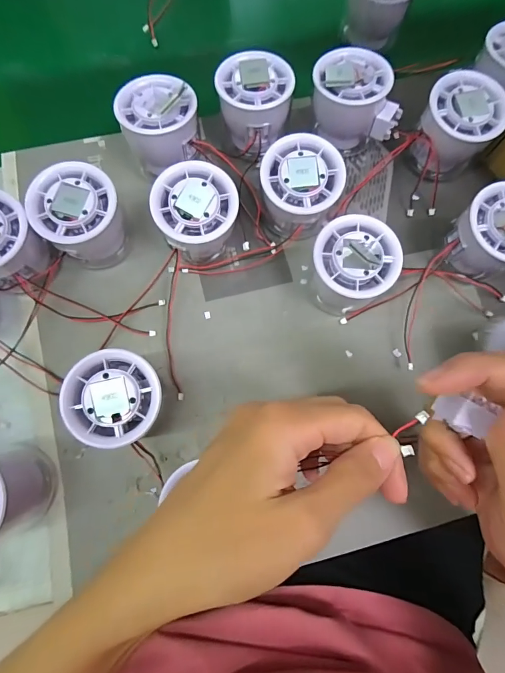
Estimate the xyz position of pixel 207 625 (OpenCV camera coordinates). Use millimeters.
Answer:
(-40, 256, 336)

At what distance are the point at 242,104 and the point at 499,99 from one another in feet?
0.608

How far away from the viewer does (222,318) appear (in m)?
0.294

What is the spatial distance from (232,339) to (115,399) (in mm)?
98

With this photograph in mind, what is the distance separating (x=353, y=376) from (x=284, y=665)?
0.766 feet

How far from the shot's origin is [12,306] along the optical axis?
29.4cm

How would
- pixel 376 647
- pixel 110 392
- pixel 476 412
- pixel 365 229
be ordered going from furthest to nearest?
pixel 376 647
pixel 365 229
pixel 110 392
pixel 476 412

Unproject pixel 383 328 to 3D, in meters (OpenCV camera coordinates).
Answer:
(0.102, -0.006, 0.295)

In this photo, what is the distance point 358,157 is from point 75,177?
22.4 cm

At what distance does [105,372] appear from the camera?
22.8 cm

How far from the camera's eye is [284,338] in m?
0.291

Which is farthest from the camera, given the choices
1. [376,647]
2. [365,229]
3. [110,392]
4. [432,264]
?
[376,647]

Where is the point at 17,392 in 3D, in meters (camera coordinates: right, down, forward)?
(-0.170, 0.041, 0.274)

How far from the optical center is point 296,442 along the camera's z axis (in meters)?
0.157

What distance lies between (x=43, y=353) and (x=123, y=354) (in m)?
0.092

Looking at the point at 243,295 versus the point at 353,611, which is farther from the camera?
the point at 353,611

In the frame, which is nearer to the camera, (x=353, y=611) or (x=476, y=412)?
(x=476, y=412)

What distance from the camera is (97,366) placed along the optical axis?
0.232 metres

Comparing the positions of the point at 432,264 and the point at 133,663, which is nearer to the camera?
the point at 432,264

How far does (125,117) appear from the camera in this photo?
27.1 centimetres

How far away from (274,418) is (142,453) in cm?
13.0

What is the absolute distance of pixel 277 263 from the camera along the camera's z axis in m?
0.304

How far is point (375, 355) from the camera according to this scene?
0.952 ft
